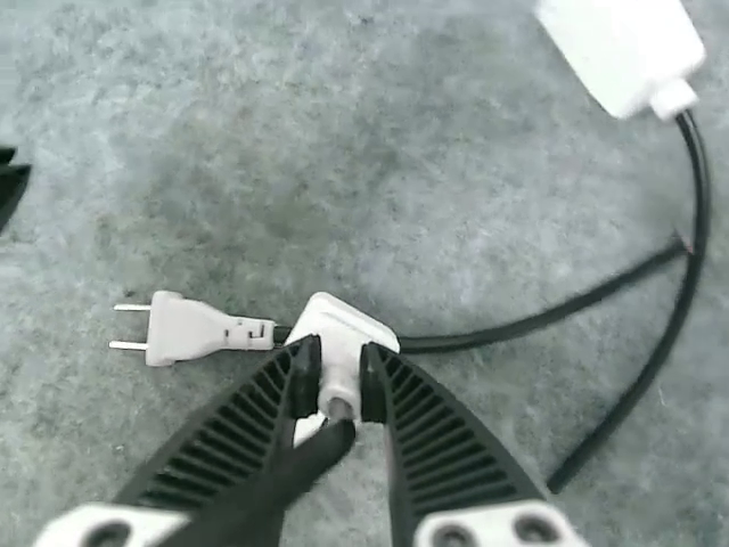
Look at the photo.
Range to the plug at <187, 328>, in centimetres? Digits only.

15.9

i need the depth for the surface at <478, 41>
Answer in centimetres. Digits only.

17.2

what depth is the surface at <636, 430> at
Answer in centimetres. Digits only.

15.4

